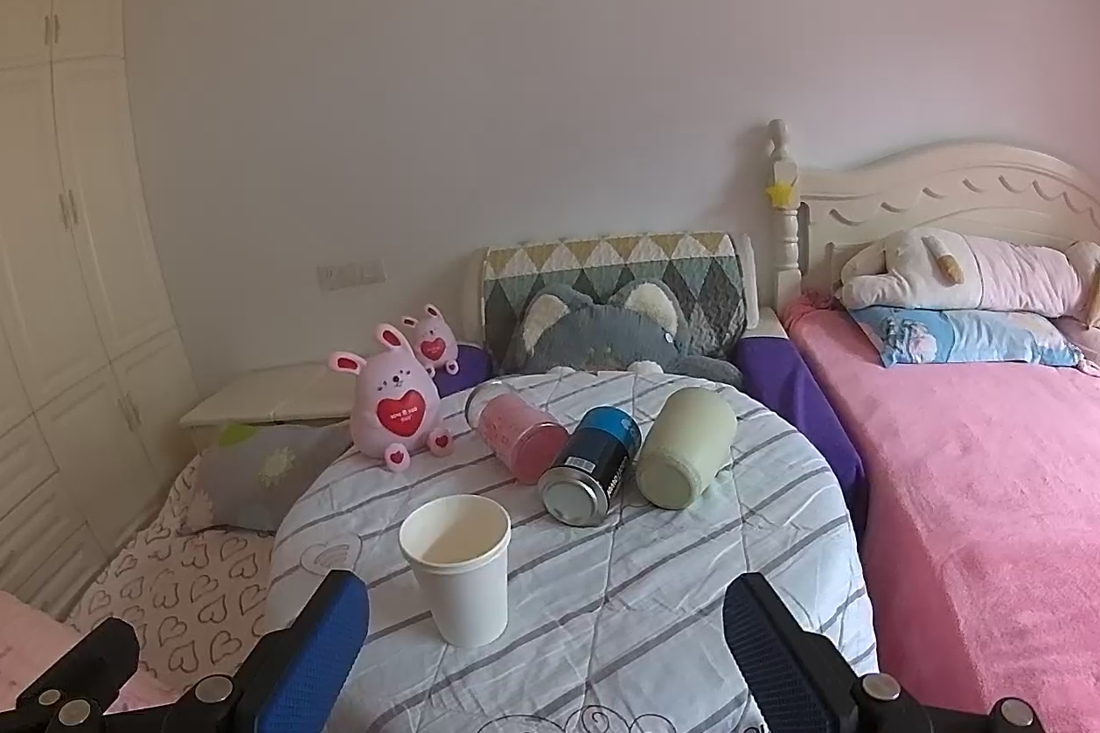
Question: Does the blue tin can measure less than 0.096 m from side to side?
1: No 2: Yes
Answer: 2

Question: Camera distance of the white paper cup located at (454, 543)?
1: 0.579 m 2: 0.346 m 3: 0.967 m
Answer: 2

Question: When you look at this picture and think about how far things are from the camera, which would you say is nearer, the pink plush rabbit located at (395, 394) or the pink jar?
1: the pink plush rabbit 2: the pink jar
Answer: 2

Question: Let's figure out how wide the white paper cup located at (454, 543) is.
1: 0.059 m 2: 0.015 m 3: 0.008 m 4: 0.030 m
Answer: 1

